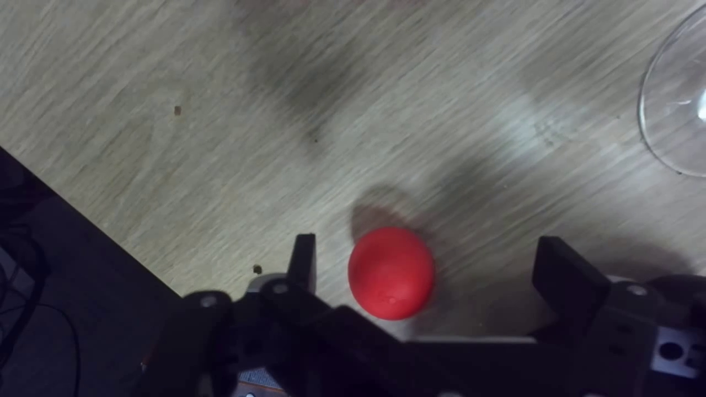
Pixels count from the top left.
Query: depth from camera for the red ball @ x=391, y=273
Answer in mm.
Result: Approximately 168 millimeters.
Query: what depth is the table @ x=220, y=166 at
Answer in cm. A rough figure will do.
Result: 19 centimeters.
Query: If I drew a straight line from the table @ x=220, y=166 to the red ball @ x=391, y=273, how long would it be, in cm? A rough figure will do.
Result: It comes to 10 centimeters.
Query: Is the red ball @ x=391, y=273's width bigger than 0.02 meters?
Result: yep
